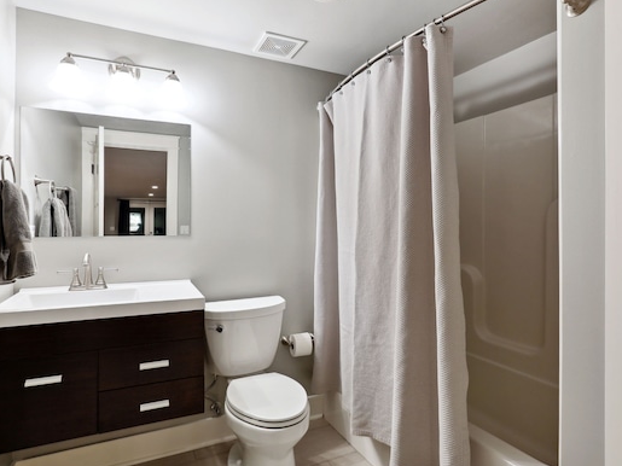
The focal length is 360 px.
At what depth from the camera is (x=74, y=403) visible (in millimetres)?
1502

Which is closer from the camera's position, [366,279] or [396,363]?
[396,363]

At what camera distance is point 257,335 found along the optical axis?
6.52 feet

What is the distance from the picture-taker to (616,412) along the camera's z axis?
2.62 feet

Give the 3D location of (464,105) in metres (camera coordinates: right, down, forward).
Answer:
(0.96, -0.80, 2.25)

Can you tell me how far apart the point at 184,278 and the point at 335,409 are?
50.5 inches

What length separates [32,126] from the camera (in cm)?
183

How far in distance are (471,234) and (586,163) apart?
3.99ft

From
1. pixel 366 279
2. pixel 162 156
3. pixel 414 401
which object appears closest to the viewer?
pixel 414 401

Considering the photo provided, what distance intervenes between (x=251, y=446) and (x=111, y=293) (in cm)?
103

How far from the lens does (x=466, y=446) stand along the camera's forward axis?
1278 millimetres

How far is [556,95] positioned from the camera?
1.74m

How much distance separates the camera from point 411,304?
4.67 ft

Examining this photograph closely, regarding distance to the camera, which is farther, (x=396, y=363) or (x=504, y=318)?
(x=504, y=318)

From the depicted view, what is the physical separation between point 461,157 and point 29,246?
223 centimetres

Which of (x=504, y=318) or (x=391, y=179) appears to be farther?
(x=504, y=318)

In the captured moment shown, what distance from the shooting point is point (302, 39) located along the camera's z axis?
208 centimetres

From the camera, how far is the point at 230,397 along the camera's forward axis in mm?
1713

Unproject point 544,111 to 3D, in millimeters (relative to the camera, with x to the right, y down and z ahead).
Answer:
(1150, -599, 1780)

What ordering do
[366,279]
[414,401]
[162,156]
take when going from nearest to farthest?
[414,401]
[366,279]
[162,156]

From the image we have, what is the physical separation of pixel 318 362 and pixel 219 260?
0.88m

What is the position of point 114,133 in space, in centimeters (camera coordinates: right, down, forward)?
(-110, -56, 199)

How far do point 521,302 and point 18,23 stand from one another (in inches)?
116
